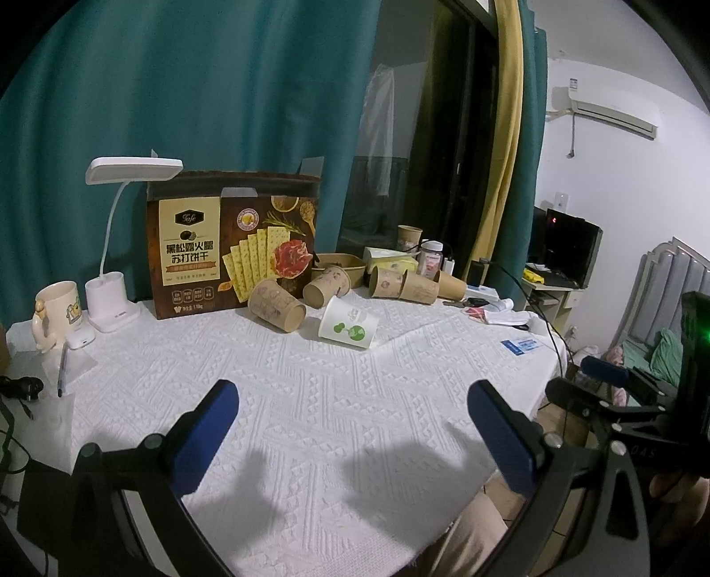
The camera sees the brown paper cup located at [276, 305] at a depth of 43.8cm.
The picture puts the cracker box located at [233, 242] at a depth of 45.0cm.
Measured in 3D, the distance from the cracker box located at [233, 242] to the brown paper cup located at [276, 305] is 14.5cm.
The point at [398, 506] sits 20.0cm from the camera.
